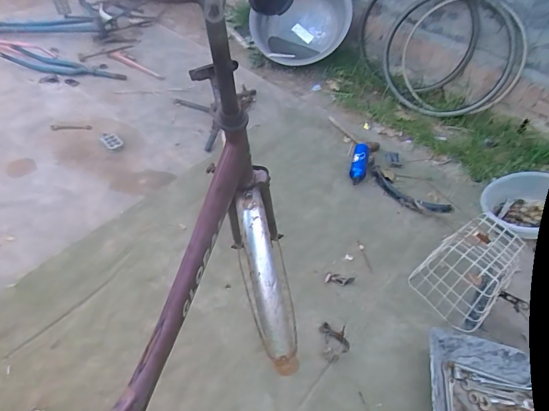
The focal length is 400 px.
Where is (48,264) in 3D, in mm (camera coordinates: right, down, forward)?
(-716, 188, 1270)

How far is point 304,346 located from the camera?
117.1 centimetres

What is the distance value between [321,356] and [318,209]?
584 mm

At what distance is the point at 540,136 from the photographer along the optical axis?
1.753 m

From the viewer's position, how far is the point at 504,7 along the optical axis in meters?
1.556

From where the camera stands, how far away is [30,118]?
1726 millimetres

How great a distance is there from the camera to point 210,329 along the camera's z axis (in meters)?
1.179

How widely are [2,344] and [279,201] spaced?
97.9 cm

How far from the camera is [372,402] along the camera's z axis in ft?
3.552

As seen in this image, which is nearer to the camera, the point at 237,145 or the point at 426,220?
the point at 237,145

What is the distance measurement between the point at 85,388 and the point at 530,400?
3.930 ft

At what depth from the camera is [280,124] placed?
1800 mm

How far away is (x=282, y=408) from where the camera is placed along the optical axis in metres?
1.053

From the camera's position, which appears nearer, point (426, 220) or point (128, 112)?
point (426, 220)

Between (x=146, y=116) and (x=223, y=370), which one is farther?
(x=146, y=116)

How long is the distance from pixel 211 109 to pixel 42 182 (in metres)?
0.744

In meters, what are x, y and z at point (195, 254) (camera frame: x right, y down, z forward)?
(-0.122, 0.075, 0.621)

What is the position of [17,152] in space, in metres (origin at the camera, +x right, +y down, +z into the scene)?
(-1.017, -0.211, 1.591)

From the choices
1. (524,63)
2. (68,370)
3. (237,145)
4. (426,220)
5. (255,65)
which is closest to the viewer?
(237,145)

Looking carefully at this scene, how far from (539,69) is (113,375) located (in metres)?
1.943

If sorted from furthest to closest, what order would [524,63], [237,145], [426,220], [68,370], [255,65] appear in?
[255,65] > [524,63] > [426,220] > [68,370] > [237,145]

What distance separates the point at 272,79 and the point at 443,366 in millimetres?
1483

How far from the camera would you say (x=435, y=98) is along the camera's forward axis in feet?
6.278
